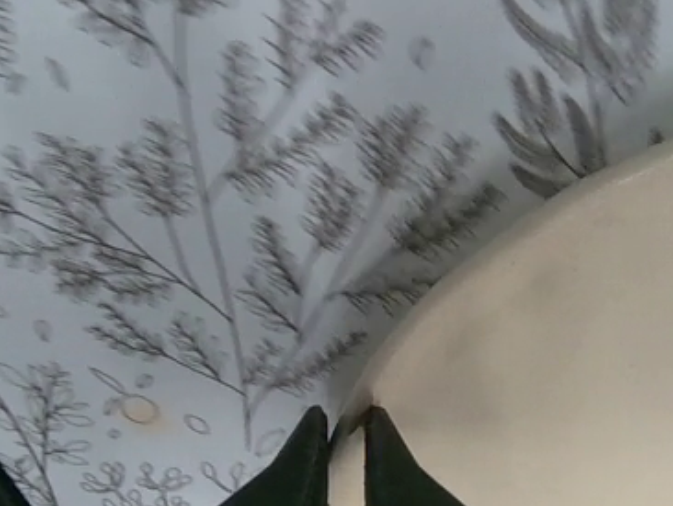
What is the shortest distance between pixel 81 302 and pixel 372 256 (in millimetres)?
62

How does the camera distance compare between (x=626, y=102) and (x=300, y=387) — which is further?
(x=300, y=387)

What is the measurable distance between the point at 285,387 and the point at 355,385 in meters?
0.02

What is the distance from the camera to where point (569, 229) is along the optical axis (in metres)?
0.13

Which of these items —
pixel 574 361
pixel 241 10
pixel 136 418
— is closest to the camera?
pixel 241 10

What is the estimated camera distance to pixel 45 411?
0.556 ft

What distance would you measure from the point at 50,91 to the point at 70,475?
10.3 centimetres

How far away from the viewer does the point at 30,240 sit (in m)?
0.14

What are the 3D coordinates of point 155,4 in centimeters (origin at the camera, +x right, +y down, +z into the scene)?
(-2.8, -3.8, 11.6)

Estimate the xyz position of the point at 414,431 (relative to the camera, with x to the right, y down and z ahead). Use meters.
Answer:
(0.017, 0.039, 0.155)

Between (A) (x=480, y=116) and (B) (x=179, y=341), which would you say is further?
(B) (x=179, y=341)

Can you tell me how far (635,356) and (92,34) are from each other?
4.53 inches

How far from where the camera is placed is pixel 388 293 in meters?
0.14

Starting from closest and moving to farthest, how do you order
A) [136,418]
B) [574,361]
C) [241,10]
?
[241,10] → [574,361] → [136,418]

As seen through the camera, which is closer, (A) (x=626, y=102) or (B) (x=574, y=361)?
(A) (x=626, y=102)

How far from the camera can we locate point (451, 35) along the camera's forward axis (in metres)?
0.11

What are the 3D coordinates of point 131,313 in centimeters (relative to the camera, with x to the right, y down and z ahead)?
(-4.2, 1.3, 15.0)

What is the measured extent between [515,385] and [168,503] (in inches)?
3.79

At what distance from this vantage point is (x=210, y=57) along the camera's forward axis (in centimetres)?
12.0

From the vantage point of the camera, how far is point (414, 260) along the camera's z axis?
136 millimetres

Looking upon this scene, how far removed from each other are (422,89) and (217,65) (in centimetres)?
3.3

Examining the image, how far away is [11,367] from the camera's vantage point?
16.3cm

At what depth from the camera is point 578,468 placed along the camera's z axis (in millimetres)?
159
